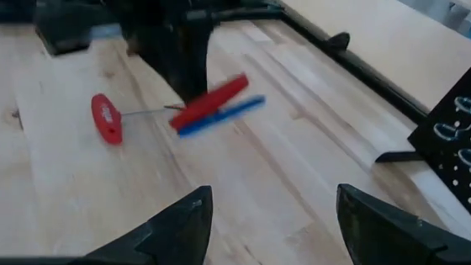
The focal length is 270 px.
To get to the peg board located at <468, 139>, must the red tool handle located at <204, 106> move right or left in the picture? right
Is 0.07 m forward too far, in the sense that the gripper's fingertips would go past the red tool handle? Answer yes or no. no
Can you tell me whether the gripper should move up or down in the image to get away from the red tool handle? down
If the camera-carrying gripper advances 0.11 m, do the fingertips stop short of the point even with the peg board located at <468, 139>? Answer yes or no. yes
